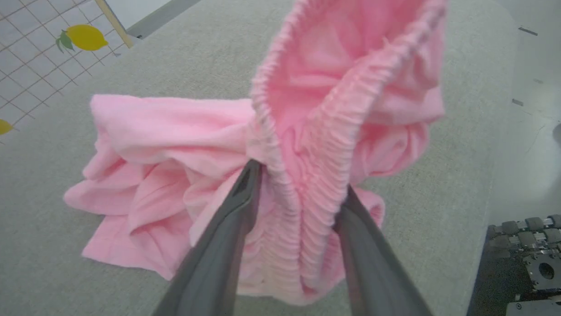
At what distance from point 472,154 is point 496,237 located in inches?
11.54

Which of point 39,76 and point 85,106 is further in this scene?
point 39,76

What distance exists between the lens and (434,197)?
197 mm

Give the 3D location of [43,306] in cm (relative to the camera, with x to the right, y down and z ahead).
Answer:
(-16.4, 10.3, 14.7)

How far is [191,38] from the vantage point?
0.966 ft

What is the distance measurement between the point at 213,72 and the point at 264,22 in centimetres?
11.7

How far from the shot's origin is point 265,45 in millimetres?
276

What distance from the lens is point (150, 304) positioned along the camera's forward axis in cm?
14.9

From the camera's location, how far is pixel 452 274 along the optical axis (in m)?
0.17

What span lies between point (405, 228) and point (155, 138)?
0.653ft

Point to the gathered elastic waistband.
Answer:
[310,176]

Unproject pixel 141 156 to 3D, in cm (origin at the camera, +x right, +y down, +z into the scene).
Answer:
(-9.0, -0.1, 14.4)

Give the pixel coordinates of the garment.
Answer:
(173, 130)

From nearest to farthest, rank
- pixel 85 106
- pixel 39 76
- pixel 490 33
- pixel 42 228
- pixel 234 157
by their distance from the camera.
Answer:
pixel 234 157
pixel 42 228
pixel 85 106
pixel 490 33
pixel 39 76

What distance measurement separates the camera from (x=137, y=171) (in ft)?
0.54

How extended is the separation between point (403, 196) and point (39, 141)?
0.36 m

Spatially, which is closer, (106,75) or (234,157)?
(234,157)

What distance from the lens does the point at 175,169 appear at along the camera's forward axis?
0.526ft

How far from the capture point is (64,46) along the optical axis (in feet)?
1.94
